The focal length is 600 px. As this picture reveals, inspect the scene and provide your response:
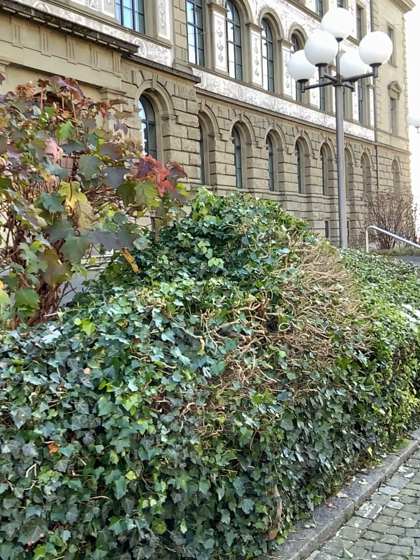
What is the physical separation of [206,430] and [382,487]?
5.93 feet

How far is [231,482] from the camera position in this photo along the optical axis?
298 centimetres

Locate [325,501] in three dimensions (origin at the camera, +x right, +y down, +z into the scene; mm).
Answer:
(713, 1366, 3789)

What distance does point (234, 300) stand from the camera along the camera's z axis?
3169 mm

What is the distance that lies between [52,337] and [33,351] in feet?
0.46

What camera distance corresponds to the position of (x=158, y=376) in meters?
2.63

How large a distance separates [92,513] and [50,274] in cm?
113

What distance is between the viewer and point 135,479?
246cm

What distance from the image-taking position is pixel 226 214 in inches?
158

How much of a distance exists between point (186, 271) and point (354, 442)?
5.77 feet

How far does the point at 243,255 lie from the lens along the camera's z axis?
3789 mm

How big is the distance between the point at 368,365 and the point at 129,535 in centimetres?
266

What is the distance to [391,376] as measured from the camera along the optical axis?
16.0 ft

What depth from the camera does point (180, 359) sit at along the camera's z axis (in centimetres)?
277

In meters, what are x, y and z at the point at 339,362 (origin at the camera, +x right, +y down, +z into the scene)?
(0.85, 0.54, 3.98)

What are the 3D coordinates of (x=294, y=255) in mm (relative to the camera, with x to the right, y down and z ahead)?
(565, -169, 4043)

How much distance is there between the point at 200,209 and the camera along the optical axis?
406cm
